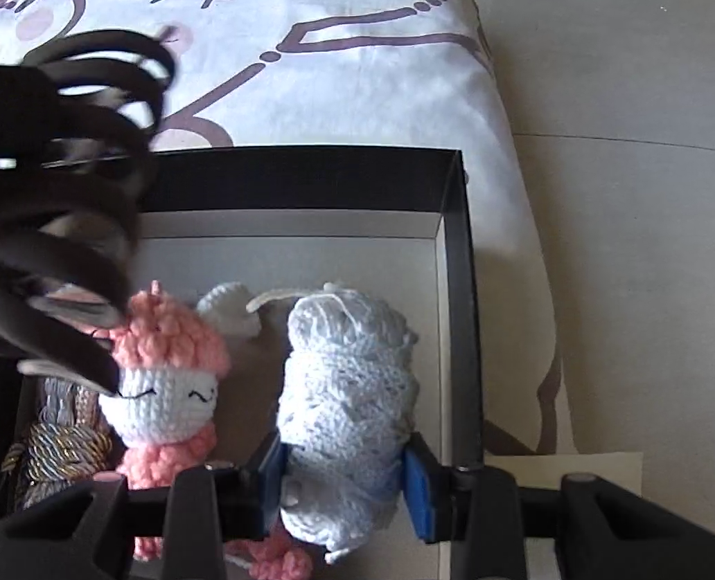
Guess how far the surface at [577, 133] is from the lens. 20.0 inches
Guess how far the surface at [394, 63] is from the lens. 12.2 inches
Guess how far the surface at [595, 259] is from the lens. 17.6 inches
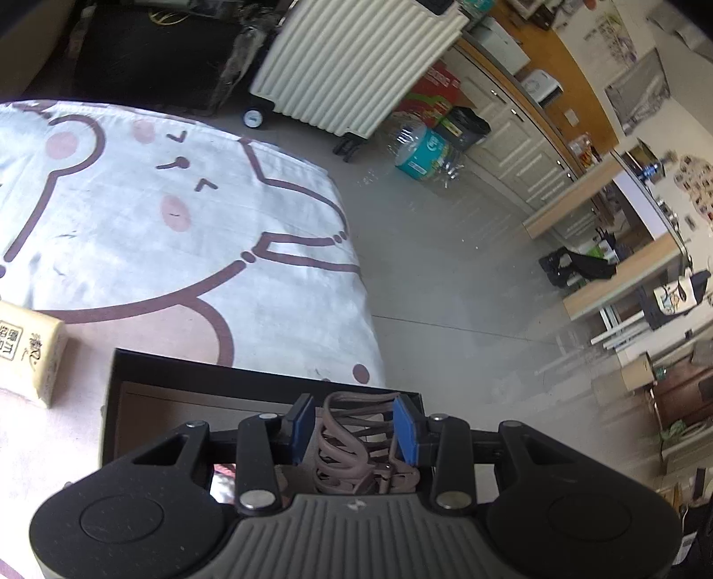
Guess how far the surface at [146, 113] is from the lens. 10.8 inches
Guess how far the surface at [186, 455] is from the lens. 2.8 inches
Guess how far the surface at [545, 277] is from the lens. 57.6 inches
